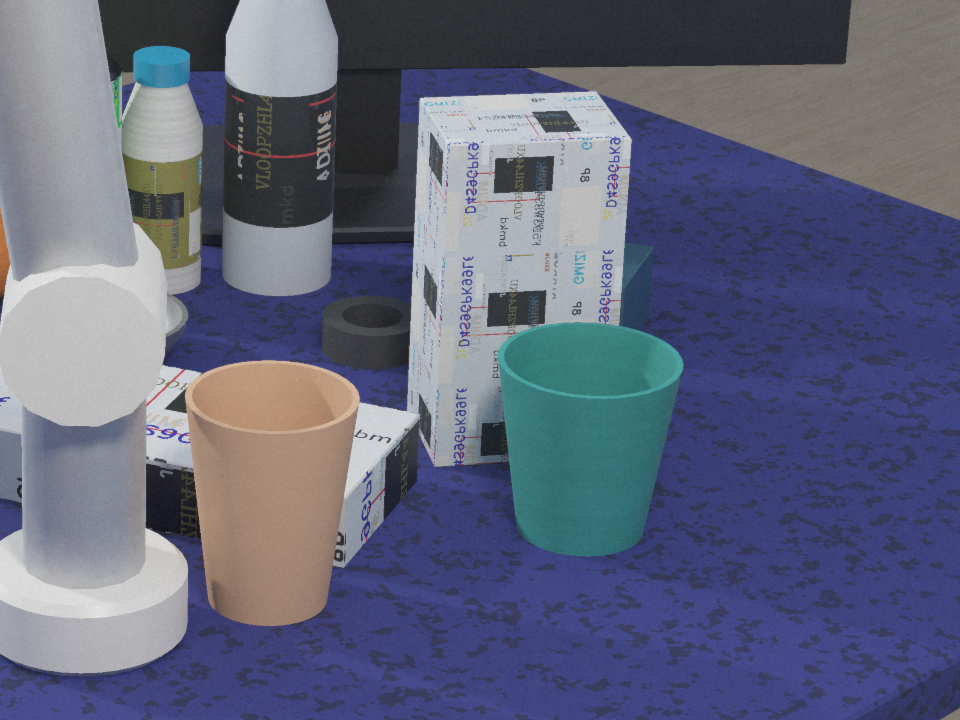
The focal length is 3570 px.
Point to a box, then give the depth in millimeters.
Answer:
(506,248), 1715 millimeters

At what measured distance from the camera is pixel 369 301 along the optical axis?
1.892m

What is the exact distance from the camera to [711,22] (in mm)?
2077

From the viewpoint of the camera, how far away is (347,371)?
73.03 inches

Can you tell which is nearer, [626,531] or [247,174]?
[626,531]

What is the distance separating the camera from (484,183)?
169.8cm

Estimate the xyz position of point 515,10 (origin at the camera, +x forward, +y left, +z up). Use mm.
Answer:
(2055, -20, 201)

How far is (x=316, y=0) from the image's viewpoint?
6.207ft

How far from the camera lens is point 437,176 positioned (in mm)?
1713

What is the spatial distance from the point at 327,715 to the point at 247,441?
0.408 feet

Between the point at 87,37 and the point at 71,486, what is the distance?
7.86 inches

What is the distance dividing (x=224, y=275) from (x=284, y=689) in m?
0.454

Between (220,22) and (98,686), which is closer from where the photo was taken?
(98,686)

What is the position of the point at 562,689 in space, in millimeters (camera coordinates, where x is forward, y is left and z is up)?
(1560, -36, -144)

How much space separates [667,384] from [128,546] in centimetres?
26.6

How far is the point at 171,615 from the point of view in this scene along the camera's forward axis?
61.46 inches

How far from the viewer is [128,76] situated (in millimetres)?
4617
